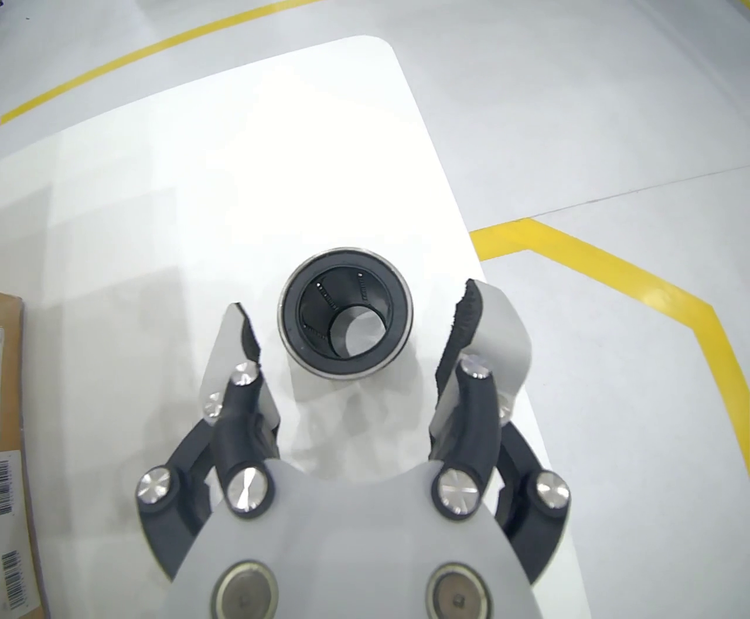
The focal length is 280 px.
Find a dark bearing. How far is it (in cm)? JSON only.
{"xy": [319, 306], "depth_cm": 13.1}
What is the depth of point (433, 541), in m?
0.051
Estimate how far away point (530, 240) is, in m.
0.802
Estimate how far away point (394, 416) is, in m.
0.158
